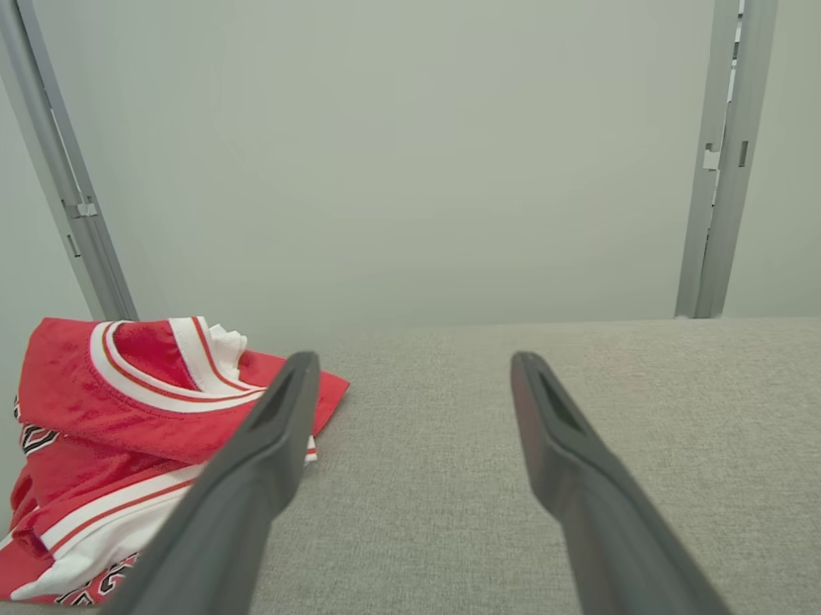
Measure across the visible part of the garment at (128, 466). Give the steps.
Real size ≈ 16.6 cm
Edge pixels: (98, 600), (162, 321)
Size in pixels = √((162 - 98)² + (600 - 321)²) = 286 px
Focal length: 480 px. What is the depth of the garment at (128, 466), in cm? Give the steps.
Depth = focal length · real size / size in pixels = 480 · 16.6 / 286 = 27.9 cm
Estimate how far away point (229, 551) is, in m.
0.067
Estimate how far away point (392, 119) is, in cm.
70.3
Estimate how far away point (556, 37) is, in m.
0.629
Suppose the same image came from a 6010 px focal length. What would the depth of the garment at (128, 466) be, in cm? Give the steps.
Depth = focal length · real size / size in pixels = 6010 · 16.6 / 286 = 348.8 cm
